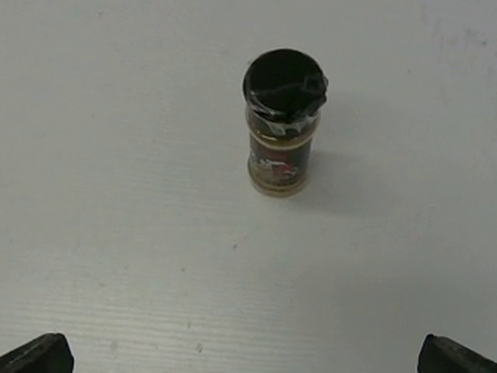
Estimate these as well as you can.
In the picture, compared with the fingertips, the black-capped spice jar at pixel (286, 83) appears higher.
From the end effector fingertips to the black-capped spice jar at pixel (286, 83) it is 17 centimeters.
